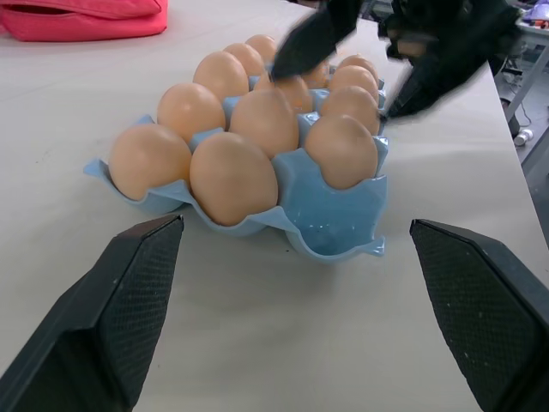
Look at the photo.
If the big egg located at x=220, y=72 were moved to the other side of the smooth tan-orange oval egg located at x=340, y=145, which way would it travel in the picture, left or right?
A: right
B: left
A: right
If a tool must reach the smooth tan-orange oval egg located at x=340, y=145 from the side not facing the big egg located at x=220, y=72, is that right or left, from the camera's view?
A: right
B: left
A: right
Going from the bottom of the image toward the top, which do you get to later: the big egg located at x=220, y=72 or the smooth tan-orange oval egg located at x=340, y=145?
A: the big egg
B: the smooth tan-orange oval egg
A: the big egg
